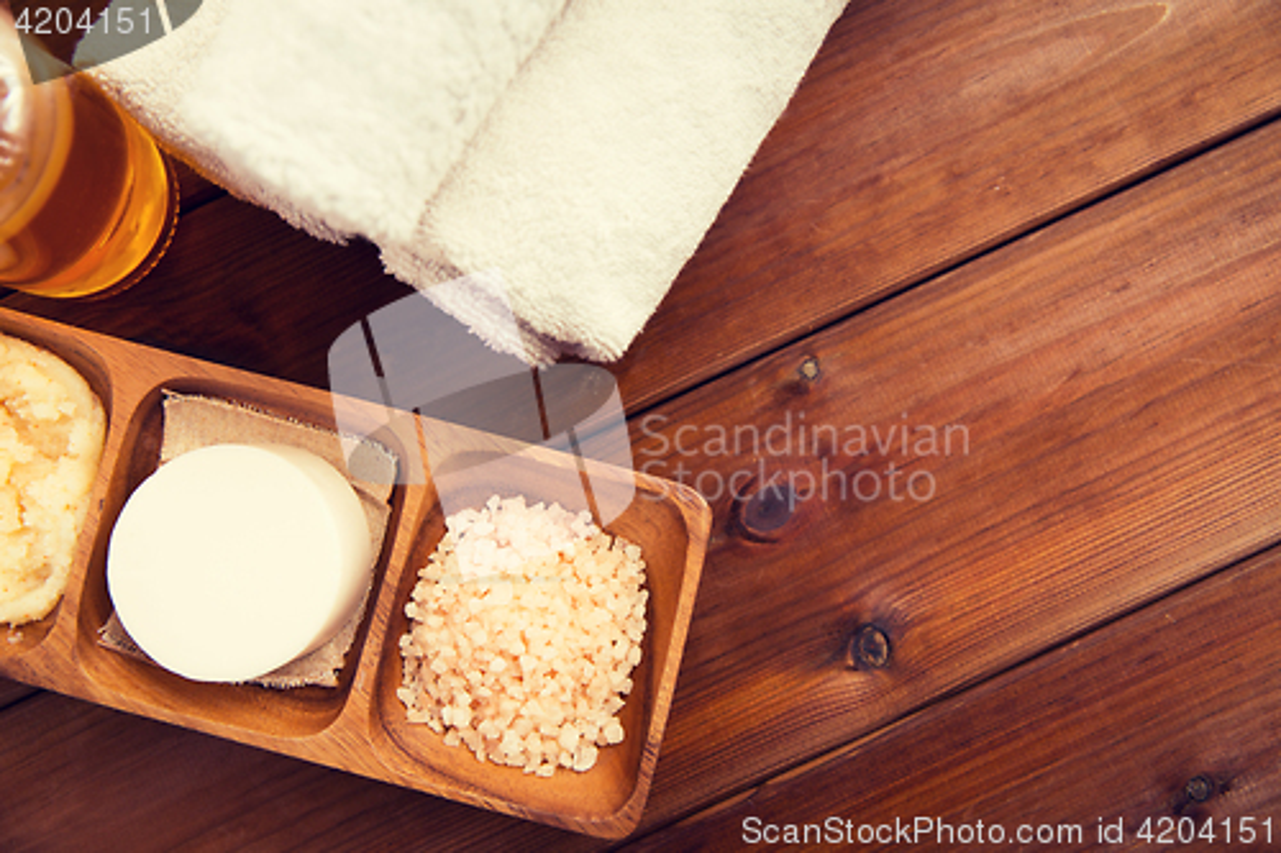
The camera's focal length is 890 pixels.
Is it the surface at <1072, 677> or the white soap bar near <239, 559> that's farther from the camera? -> The surface at <1072, 677>
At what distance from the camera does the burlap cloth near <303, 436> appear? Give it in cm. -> 25 cm
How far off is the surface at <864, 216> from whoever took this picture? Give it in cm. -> 28 cm
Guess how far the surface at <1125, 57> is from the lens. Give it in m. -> 0.28 m
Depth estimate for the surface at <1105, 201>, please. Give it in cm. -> 29 cm
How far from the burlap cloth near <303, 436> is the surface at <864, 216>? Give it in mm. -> 182 mm
